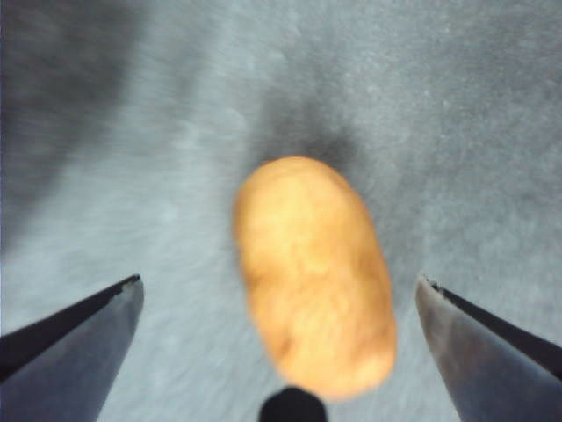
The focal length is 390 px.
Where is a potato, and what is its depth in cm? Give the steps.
Position in the image: (313, 272)
Opposite edges: (289, 157), (342, 399)
Size in pixels = sqrt((342 - 289)**2 + (399 - 157)**2) = 248 px
Real size ~ 9.3 cm
Distance = focal length * real size / size in pixels = 390 * 9.3 / 248 = 14.6 cm
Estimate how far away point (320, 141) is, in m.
0.19
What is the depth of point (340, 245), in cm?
13.9
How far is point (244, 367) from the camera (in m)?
0.19
